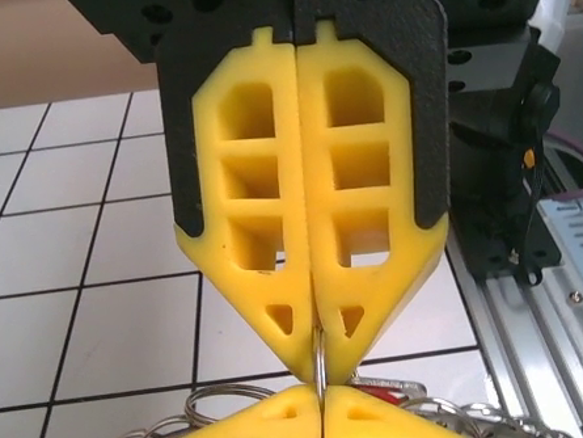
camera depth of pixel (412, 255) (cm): 9.1
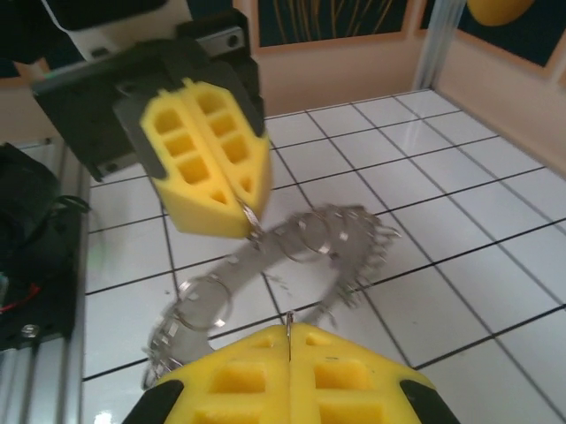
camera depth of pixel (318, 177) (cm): 54.5
